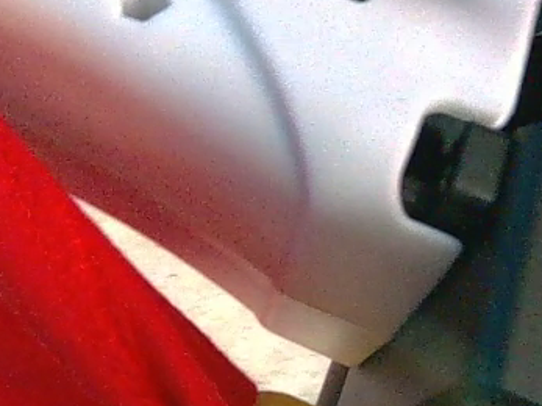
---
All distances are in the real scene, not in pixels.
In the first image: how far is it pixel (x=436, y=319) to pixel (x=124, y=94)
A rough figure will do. It comes to 4 centimetres.
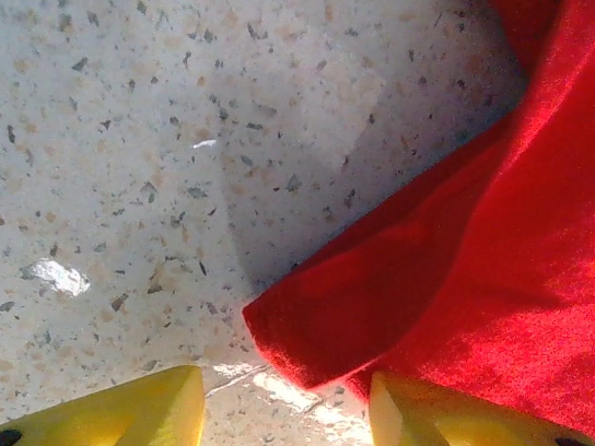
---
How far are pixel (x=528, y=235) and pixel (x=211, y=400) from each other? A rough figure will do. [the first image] Just about 4 centimetres.
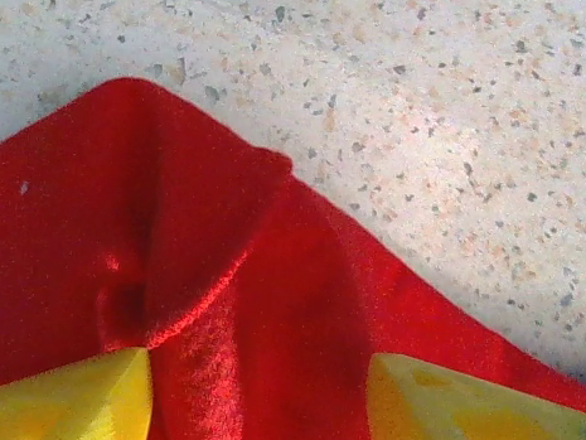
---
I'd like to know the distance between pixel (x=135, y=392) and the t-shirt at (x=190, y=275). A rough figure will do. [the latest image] It comes to 2 centimetres.
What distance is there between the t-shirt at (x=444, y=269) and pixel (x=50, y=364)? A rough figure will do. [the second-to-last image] About 9 centimetres apart.
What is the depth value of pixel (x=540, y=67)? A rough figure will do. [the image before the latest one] Around 9 centimetres.
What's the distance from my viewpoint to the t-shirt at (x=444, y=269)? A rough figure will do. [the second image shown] Roughly 10 centimetres.
